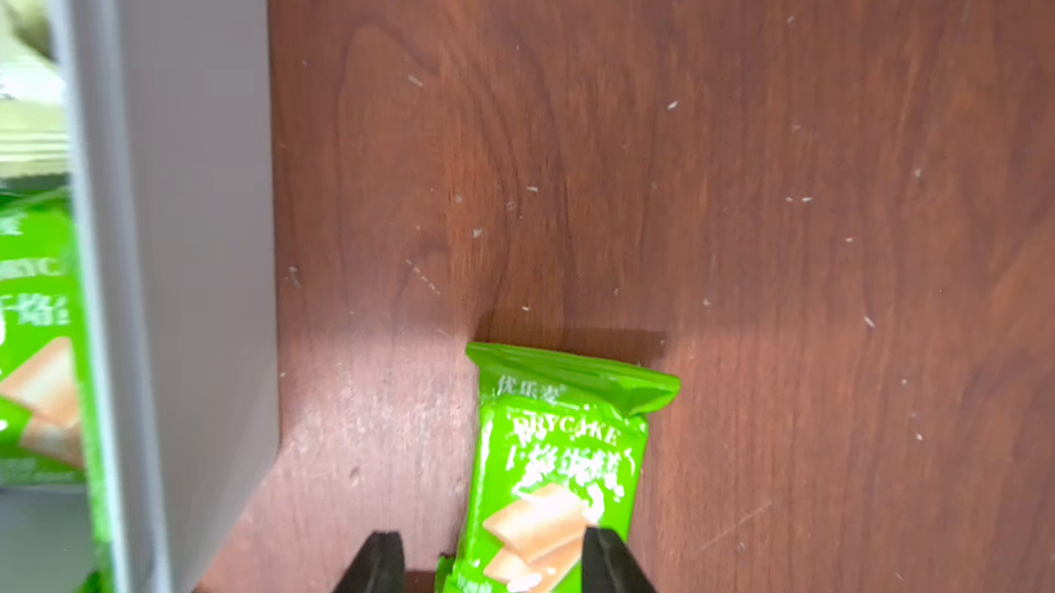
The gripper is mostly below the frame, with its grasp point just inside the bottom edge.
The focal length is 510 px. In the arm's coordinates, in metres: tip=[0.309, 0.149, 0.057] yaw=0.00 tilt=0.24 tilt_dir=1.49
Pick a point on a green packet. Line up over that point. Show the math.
Green packet: at (550, 482)
Going straight down, the gripper lands at: (502, 462)
Offset right in the image ~ 0.012 m
Offset up in the image ~ -0.005 m
Image right, in the arm's axes = (cos(yaw), sin(yaw)) = (cos(0.00), sin(0.00)) = (1.000, 0.000)
Image up, in the arm's axes = (-sin(yaw), cos(yaw)) = (0.000, 1.000)
Move = offset right * image right + offset up * image up = 0.012 * (1.000, 0.000) + (-0.005) * (0.000, 1.000) = (0.012, -0.005) m
Target = tip + move = (0.309, 0.149) + (0.012, -0.005) = (0.321, 0.144) m
Distance to move = sqrt(0.012**2 + (-0.005)**2) = 0.013 m
Already lined up (within 0.02 m)? 0.013 < 0.02, so yes
